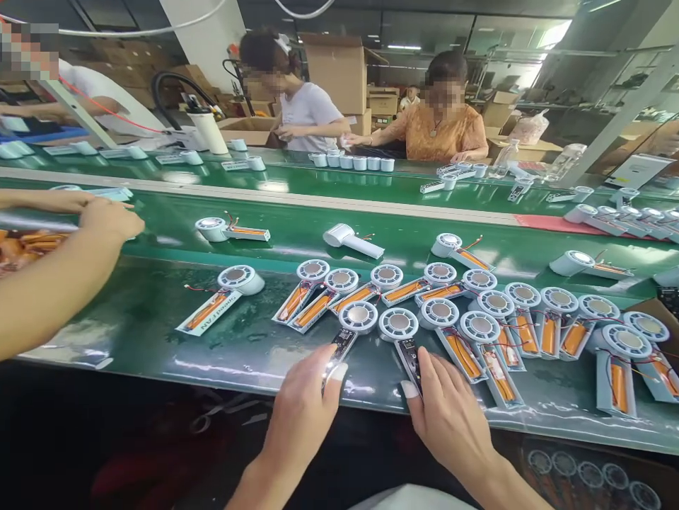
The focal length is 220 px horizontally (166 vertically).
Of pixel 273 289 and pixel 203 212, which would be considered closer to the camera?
pixel 273 289

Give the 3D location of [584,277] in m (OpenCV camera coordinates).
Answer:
(0.585, 0.072, 0.439)

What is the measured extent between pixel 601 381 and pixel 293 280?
0.538 m

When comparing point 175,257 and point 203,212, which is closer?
point 175,257

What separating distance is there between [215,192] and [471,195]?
1087mm

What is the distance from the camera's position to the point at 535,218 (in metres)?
0.610

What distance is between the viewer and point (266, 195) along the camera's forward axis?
812mm

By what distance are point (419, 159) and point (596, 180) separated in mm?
979

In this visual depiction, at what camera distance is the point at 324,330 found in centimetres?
38.5

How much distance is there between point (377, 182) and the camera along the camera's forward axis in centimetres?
103.4

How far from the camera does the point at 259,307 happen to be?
0.440 meters

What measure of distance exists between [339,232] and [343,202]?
9.94 inches

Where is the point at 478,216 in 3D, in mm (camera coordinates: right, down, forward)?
(422, -155, 613)

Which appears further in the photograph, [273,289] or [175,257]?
[175,257]

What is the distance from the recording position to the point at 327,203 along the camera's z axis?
0.751 m

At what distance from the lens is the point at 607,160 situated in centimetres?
93.2

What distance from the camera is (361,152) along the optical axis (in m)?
1.603

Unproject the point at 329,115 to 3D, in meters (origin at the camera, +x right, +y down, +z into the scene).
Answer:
(-0.045, -0.979, 1.215)

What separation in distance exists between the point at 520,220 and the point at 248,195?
2.954 feet

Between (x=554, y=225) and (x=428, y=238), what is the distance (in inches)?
16.85

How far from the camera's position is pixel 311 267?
42.8 centimetres
